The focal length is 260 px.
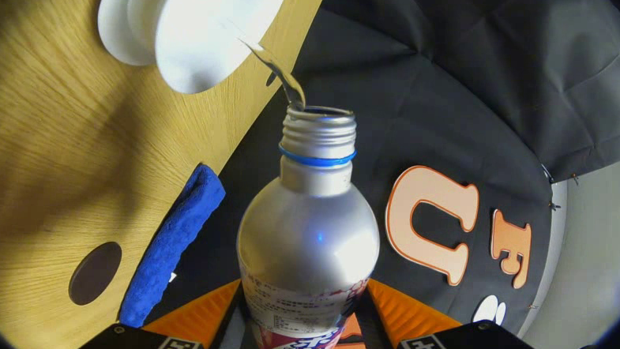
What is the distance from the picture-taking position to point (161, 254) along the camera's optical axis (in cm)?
28.6

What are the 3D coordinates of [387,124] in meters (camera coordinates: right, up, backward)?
(0.195, 0.141, -0.602)

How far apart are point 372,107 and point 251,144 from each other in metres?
0.318

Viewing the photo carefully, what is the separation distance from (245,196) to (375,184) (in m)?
0.278

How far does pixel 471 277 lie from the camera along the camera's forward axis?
20.84 inches

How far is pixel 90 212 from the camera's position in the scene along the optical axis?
4.53 inches

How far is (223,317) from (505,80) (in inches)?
34.76

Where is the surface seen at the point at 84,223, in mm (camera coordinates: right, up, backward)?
(-143, -37, -111)

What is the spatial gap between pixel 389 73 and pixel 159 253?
707 mm

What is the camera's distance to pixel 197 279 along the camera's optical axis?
420 millimetres

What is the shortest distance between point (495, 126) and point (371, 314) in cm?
89.5

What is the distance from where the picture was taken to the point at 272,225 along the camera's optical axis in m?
0.087

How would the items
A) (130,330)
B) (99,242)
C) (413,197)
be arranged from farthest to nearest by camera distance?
(413,197), (99,242), (130,330)

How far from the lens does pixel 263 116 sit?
551 millimetres

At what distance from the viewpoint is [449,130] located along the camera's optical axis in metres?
0.643

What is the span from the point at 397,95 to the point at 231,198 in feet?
1.688

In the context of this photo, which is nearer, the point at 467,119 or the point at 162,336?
the point at 162,336

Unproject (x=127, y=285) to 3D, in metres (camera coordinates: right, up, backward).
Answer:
(-0.237, -0.169, -0.239)

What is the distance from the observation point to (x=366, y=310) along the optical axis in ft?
0.352

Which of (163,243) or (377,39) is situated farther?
(377,39)

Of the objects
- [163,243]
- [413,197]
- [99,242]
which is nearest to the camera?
[99,242]

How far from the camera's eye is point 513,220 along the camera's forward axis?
25.40 inches

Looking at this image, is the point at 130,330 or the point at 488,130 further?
the point at 488,130
